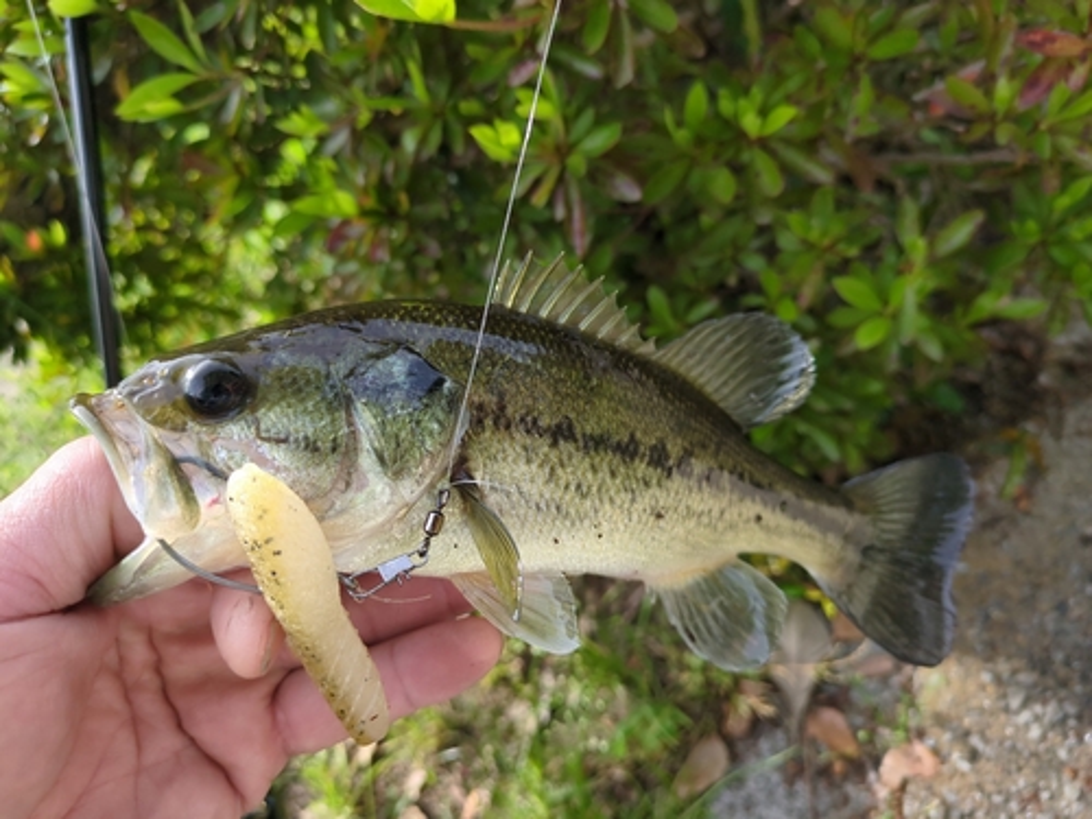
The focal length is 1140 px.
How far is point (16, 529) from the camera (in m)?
0.36
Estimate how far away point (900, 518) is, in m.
0.43
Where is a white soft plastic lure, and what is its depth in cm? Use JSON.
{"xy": [306, 597], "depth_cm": 30.0}
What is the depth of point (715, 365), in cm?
40.3
